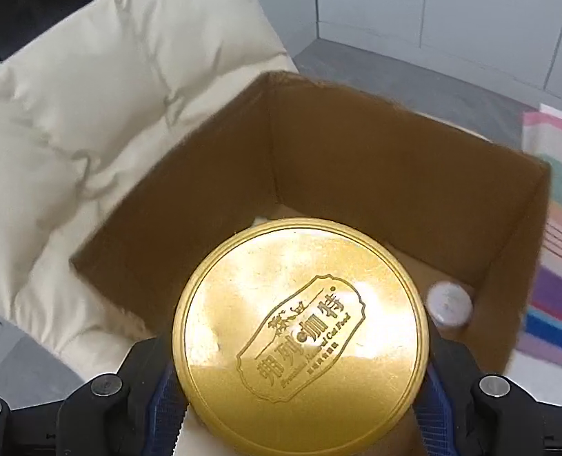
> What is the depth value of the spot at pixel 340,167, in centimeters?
Approx. 44.7 centimeters
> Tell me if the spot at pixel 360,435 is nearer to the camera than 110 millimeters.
Yes
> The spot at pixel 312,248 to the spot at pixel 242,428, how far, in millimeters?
Approx. 42 millimeters
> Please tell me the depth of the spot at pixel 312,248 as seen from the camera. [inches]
Approx. 3.7 inches
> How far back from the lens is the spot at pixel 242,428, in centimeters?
Approx. 8.0 centimeters
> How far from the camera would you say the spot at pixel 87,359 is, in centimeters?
Approx. 36.0 centimeters
